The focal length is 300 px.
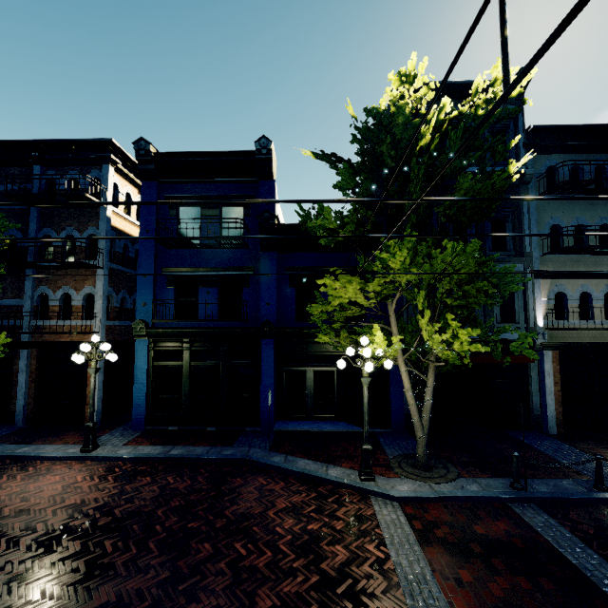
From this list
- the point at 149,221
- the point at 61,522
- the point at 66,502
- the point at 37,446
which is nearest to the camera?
the point at 61,522

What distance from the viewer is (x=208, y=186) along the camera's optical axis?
12805 millimetres

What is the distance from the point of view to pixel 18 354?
12.6 metres

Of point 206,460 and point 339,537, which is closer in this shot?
point 339,537

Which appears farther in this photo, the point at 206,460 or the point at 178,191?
the point at 178,191

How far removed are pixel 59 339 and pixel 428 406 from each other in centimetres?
1433

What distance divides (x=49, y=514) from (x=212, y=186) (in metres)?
11.5

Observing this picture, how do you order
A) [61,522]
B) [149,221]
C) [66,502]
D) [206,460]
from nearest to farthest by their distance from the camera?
[61,522] → [66,502] → [206,460] → [149,221]

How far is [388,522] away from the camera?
6.37 meters

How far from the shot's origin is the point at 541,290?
12.3 metres

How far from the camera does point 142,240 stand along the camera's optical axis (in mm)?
12438

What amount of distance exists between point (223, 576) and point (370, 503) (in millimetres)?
3546

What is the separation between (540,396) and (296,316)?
393 inches

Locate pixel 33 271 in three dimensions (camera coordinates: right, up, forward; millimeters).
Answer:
(-11322, 1373, 12734)

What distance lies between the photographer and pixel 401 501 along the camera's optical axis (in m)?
7.12

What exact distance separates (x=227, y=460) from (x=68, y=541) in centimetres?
406

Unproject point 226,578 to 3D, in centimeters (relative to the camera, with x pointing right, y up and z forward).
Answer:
(-127, -449, 498)

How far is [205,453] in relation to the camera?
31.3ft

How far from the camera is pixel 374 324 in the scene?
320 inches

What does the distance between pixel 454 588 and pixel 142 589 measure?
4898mm

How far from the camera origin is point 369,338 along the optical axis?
27.8 feet

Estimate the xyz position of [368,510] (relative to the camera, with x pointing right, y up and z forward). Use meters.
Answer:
(1.44, -4.63, 6.82)

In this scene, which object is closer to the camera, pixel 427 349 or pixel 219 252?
pixel 427 349
